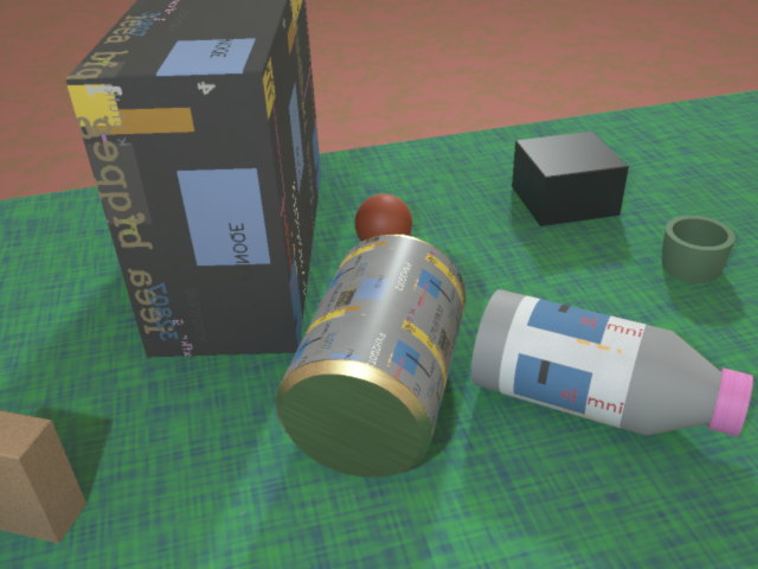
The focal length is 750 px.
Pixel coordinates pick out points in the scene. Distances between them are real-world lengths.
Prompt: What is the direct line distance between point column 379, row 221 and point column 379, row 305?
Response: 0.15 m

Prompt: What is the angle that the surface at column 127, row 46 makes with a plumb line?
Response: 90 degrees

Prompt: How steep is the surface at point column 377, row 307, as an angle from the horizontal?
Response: 6 degrees

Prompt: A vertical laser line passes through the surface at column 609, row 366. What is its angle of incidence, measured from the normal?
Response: 46 degrees

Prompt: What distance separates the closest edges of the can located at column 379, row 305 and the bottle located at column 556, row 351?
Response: 0.01 m

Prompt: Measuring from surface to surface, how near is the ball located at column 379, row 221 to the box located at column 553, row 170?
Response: 0.09 m

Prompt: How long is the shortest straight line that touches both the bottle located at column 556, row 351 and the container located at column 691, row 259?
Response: 0.10 m

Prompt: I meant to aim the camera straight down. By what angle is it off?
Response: 54 degrees

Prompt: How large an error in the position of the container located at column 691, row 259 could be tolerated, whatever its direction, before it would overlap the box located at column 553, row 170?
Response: 0.05 m

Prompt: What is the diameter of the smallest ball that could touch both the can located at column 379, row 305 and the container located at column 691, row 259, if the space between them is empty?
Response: 0.15 m

